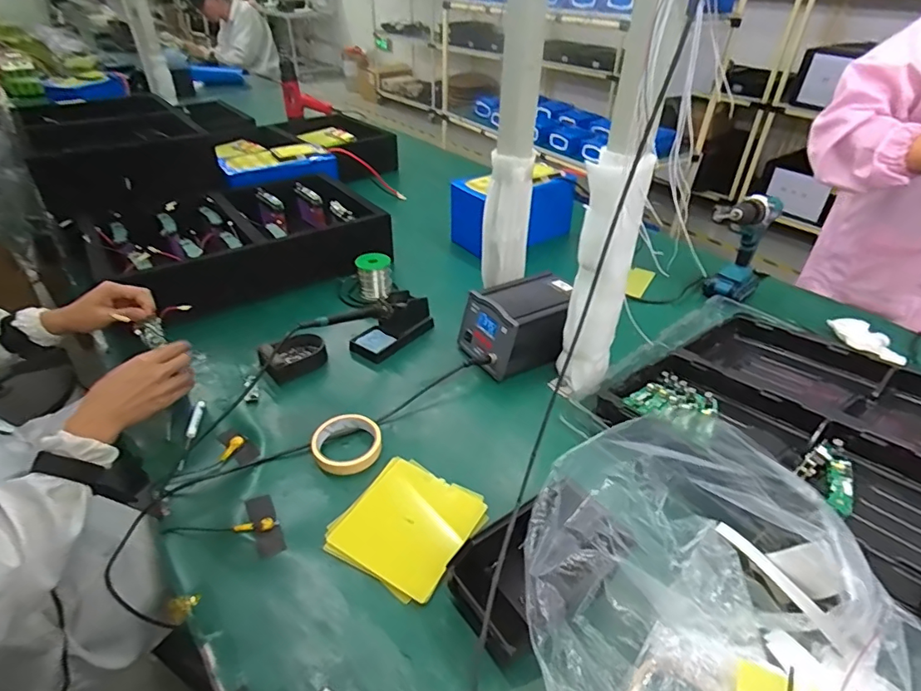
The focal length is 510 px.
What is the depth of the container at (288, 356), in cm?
84.4
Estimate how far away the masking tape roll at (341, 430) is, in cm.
68.6
